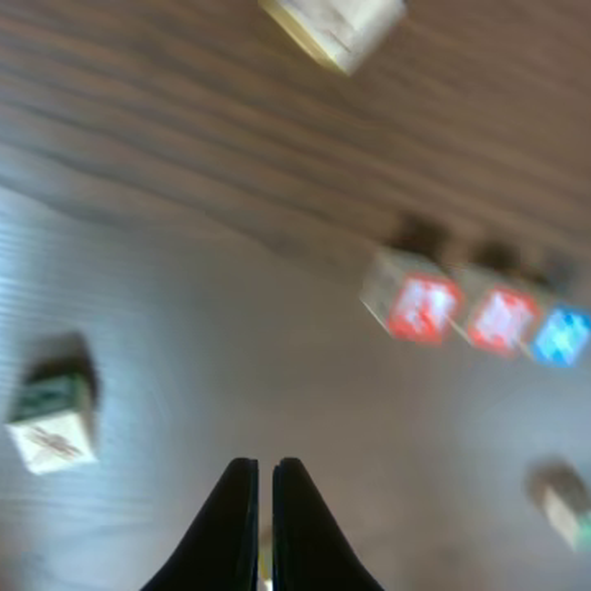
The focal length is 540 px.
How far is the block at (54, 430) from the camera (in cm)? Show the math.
True span ≈ 4.2 cm
Opposite edges: (42, 379), (64, 469)
Span in pixels = √((64 - 42)² + (469 - 379)²) = 93 px
Depth = focal length × true span / span in pixels = 540 × 4.2 / 93 = 24.4 cm
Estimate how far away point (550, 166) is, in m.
0.264
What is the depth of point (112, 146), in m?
0.212
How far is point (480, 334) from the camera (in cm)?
26.6
